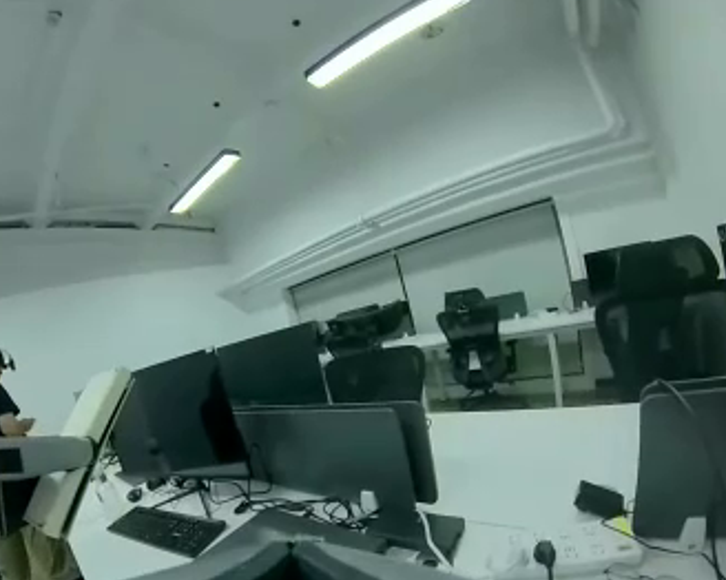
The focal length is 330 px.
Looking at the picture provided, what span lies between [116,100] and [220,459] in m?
3.289

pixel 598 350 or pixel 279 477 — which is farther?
pixel 598 350

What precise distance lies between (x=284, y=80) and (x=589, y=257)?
3.036m

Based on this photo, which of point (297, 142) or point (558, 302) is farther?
point (297, 142)

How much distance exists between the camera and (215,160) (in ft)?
9.822

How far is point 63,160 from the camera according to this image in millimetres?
2683

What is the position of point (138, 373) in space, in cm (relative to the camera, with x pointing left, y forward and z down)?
(68.1, 84.7, 22.7)

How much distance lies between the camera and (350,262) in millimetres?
4568

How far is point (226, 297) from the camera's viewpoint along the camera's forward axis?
201.19 inches

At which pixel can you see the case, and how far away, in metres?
(91,419), 0.214 metres

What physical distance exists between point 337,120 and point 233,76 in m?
1.303

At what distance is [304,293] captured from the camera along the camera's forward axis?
511.6 centimetres

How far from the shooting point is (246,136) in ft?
11.932

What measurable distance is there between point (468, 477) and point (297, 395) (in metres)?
0.566

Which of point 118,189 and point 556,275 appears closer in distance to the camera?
point 556,275

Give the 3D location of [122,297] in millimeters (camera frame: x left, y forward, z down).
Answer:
(3119, 3739, -47)

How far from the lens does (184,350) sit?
4163 millimetres

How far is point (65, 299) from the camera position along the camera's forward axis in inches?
122.63
